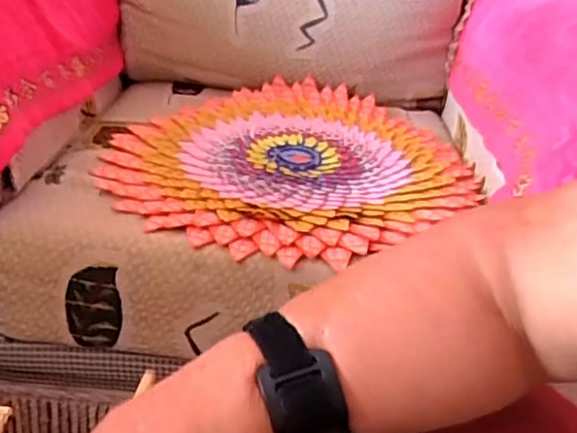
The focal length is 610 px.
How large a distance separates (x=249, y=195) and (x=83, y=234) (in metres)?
0.182

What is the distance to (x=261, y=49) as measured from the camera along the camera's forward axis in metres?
0.934

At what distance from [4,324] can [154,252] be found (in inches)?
7.21

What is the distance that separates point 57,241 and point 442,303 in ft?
1.343

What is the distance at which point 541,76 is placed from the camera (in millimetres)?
683

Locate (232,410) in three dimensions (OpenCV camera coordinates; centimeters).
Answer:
(-2.5, 8.7, 27.7)

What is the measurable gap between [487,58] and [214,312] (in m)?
0.528

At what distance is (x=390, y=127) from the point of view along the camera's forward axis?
877mm

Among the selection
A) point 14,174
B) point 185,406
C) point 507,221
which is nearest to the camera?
point 185,406

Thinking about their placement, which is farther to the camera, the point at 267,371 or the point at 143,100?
the point at 143,100

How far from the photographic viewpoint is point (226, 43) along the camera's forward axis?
93.9 cm

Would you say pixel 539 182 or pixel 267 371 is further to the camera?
pixel 539 182

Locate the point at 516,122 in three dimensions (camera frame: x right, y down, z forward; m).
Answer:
(0.257, -0.106, 0.691)

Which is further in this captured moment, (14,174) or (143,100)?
(143,100)

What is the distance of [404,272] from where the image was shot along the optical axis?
31.6 cm

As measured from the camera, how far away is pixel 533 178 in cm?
57.1

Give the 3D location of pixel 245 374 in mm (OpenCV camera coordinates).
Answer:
(-20, 73, 286)

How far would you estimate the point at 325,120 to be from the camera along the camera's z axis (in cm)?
89.5

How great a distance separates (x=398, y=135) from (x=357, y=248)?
1.027 feet

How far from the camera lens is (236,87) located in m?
0.976

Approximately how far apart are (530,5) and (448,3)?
0.186 m

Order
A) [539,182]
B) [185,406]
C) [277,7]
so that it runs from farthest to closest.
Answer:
1. [277,7]
2. [539,182]
3. [185,406]

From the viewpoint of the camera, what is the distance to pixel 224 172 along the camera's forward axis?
723mm
